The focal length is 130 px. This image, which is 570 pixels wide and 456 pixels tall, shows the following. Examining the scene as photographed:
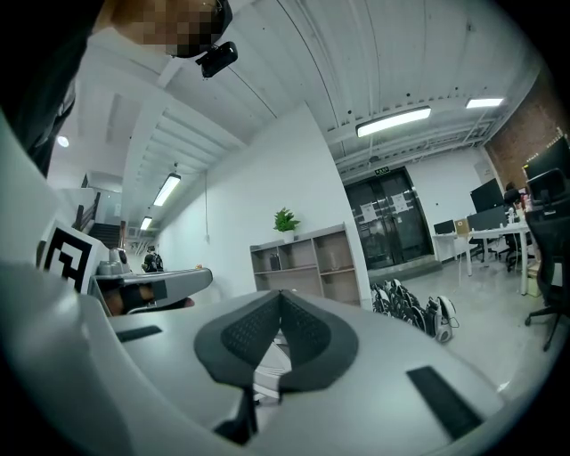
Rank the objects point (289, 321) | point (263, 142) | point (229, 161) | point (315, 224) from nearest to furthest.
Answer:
point (289, 321) < point (315, 224) < point (263, 142) < point (229, 161)

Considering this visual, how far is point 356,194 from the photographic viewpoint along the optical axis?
3.38 m

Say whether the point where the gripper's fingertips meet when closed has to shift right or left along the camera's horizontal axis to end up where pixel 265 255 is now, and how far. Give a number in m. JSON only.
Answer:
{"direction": "left", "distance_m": 0.184}

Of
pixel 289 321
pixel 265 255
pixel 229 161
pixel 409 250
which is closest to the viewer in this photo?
pixel 289 321

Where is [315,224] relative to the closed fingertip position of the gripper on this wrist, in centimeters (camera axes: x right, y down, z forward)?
(25.7, -6.1, 98.7)

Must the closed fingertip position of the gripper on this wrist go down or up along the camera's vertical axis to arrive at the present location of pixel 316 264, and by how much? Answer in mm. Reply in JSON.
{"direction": "down", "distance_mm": 228}

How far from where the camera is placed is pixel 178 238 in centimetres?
250.9

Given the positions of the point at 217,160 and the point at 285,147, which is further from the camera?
the point at 217,160

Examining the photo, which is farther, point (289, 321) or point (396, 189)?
point (396, 189)

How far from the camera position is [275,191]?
4.351ft

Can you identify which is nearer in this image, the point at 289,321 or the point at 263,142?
the point at 289,321

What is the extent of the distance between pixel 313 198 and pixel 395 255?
3.12 meters

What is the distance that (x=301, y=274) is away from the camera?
43.62 inches

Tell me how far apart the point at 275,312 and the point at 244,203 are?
5.070ft

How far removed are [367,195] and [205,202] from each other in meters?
3.75

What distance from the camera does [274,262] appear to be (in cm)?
113.6

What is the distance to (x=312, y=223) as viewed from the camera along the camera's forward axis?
1.11 m

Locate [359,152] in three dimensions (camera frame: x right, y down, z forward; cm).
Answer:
(140.8, -139.5, 219.3)

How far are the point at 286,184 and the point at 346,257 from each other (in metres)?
0.85

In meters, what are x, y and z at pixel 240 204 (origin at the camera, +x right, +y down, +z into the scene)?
(-0.549, -0.260, 1.569)

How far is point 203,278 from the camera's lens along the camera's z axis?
134 mm

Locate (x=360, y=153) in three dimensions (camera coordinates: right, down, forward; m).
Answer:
(1.429, -1.382, 2.200)

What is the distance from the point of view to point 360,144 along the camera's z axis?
210.5 centimetres

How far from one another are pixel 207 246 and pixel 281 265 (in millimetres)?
1374

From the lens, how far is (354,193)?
340.6cm

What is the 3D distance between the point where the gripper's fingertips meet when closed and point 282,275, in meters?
1.16

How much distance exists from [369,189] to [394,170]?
0.91 meters
